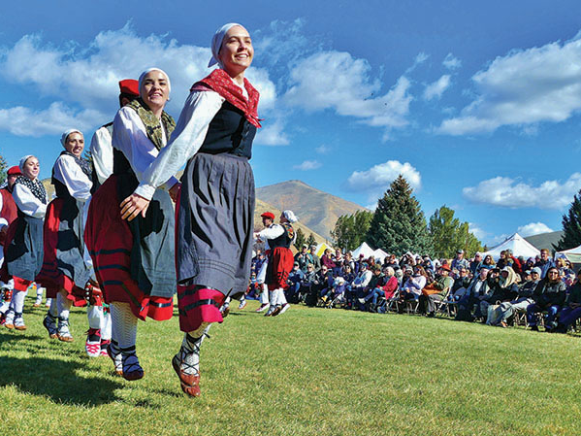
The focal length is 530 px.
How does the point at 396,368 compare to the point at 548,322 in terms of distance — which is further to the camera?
the point at 548,322

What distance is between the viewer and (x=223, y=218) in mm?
3207

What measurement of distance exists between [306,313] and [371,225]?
4631 cm

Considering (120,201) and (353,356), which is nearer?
(120,201)

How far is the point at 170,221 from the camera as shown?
3568mm

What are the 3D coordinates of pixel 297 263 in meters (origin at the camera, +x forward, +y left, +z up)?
(20.20, -0.26, -1.73)

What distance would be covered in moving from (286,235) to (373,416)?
757 centimetres

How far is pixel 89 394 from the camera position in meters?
3.47

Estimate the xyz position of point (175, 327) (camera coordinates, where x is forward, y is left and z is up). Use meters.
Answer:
(7.72, 1.68, -1.59)

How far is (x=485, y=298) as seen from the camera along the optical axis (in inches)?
533

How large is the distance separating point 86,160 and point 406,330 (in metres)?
5.95

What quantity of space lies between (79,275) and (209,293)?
8.98ft

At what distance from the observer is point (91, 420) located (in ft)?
9.65

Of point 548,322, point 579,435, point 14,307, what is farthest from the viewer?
point 548,322

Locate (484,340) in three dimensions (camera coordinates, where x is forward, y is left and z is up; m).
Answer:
(8.10, -2.96, -1.87)

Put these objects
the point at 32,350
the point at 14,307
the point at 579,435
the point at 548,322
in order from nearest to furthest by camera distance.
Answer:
the point at 579,435 → the point at 32,350 → the point at 14,307 → the point at 548,322

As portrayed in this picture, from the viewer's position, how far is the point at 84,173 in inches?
203

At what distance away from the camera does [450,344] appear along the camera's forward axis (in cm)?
735

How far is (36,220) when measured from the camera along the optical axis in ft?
21.0

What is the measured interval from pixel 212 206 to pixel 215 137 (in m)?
0.44

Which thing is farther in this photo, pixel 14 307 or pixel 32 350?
pixel 14 307

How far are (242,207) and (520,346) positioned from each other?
5.82m

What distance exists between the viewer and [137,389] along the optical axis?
3659 millimetres
